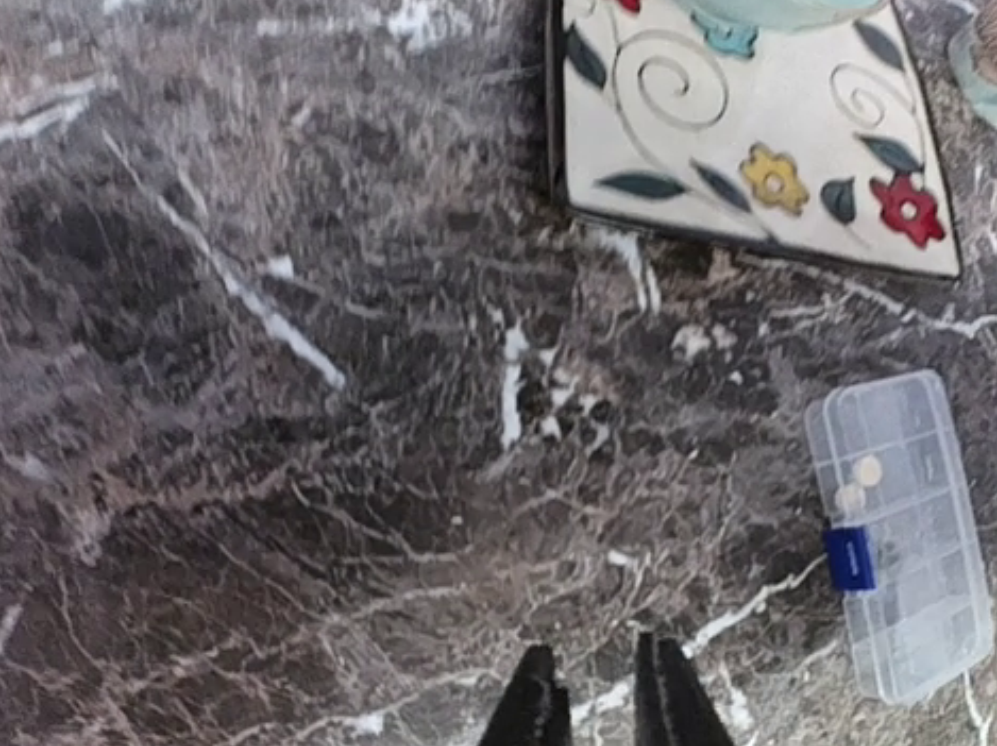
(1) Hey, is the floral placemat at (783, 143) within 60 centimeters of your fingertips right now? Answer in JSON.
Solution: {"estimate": true}
